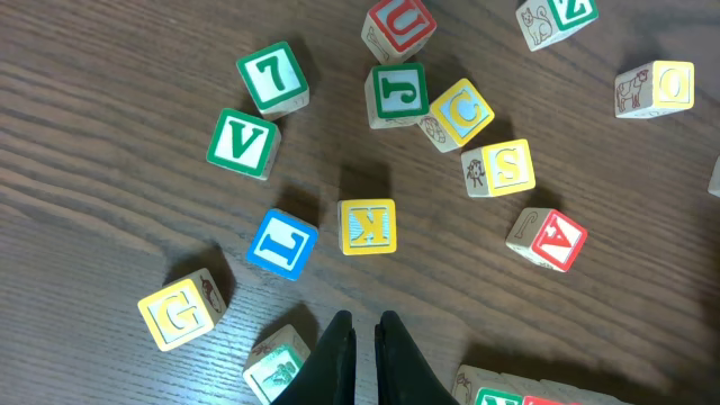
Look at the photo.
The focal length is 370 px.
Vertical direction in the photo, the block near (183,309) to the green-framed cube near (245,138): up.
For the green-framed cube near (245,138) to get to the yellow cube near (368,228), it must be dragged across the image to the right.
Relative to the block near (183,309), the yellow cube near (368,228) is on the right in the image.
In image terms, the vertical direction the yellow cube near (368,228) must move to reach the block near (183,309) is down.
